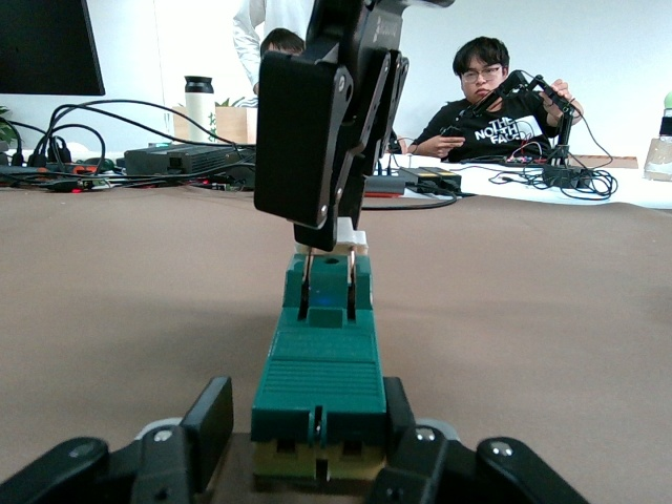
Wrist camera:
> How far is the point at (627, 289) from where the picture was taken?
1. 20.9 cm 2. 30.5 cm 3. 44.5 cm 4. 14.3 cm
2
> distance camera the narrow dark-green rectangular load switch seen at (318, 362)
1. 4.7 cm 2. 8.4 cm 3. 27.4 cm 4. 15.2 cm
4
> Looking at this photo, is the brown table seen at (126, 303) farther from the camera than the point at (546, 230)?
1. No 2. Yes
1
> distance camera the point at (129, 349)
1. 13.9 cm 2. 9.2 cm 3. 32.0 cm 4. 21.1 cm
4
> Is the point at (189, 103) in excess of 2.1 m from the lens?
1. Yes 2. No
2
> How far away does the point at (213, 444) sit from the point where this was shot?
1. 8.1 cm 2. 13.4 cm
2
